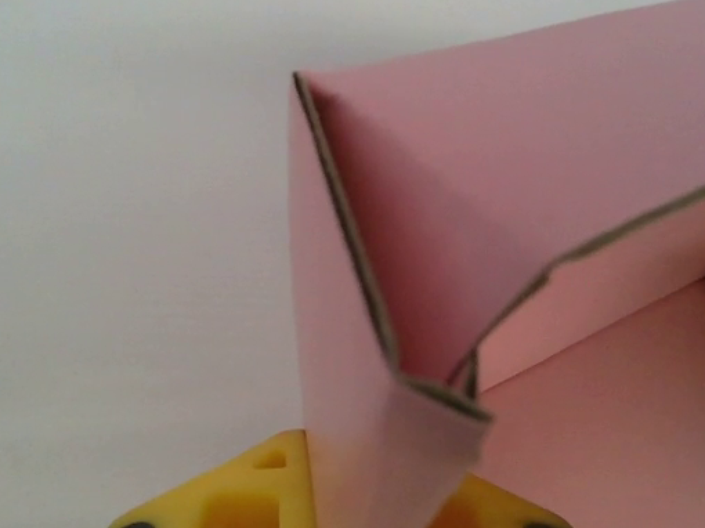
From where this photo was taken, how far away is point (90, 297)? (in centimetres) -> I'd estimate 22 centimetres.
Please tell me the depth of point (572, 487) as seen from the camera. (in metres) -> 0.13 metres.
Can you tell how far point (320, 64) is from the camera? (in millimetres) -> 296 millimetres from the camera.
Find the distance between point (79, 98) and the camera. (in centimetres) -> I'd say 25 centimetres.
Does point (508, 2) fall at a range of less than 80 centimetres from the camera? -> Yes.
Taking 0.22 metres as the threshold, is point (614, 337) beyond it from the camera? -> No.
